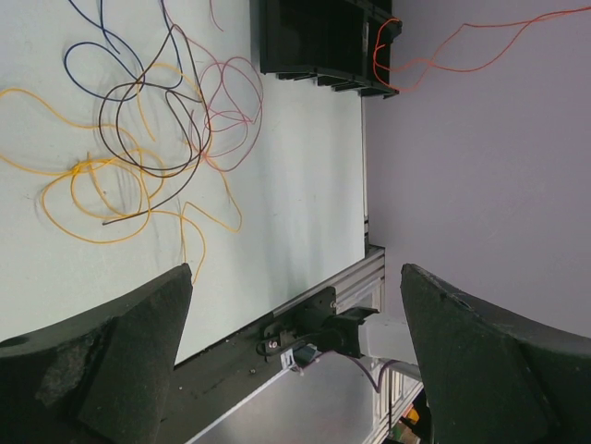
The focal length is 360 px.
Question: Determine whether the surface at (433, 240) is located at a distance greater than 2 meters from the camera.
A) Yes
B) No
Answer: B

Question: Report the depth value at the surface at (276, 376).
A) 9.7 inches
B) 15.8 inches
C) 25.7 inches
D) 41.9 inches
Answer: C

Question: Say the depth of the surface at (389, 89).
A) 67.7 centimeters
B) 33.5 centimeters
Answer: A

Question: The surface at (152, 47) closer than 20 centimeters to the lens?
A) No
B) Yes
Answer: A

